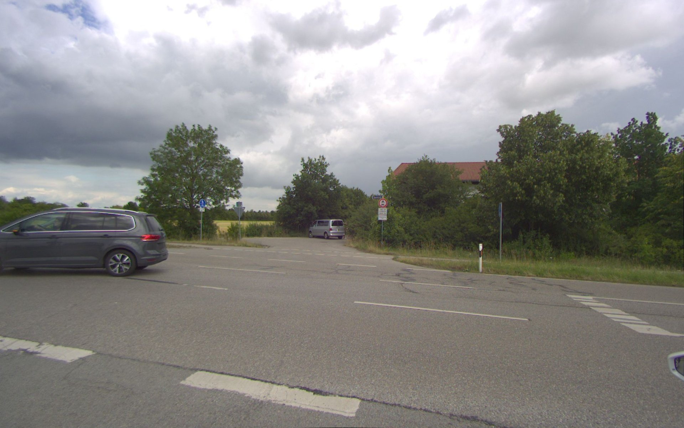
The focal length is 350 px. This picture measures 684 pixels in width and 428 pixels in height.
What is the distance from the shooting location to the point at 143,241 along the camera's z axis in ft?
29.3

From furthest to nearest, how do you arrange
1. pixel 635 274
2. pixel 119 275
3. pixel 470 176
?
pixel 470 176
pixel 635 274
pixel 119 275

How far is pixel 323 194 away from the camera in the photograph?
39262mm

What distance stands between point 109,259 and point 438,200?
23228mm

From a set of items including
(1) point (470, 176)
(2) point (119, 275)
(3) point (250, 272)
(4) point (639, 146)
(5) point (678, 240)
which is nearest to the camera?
(2) point (119, 275)

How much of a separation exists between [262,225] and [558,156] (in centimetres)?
3003

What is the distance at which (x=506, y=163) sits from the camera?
20.5 meters

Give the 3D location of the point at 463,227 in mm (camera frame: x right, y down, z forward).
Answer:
(7872, 715, 23206)

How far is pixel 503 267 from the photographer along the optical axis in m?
12.9

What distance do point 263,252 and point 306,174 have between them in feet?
76.6

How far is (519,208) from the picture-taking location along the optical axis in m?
19.9

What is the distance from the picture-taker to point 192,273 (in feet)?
30.3

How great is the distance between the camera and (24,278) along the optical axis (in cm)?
773

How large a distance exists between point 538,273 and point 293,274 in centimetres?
849

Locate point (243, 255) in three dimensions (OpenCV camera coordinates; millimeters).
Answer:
(-4219, 1567, 14565)

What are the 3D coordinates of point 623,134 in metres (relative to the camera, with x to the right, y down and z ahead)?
(19.74, -5.54, 24.81)

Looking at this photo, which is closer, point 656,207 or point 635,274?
point 635,274

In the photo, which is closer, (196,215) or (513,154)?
(513,154)

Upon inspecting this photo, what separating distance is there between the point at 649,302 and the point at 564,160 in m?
13.1

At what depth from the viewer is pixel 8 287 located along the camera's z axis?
675 centimetres

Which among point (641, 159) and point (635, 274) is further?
point (641, 159)

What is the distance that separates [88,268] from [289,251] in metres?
9.13

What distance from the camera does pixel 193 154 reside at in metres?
25.3
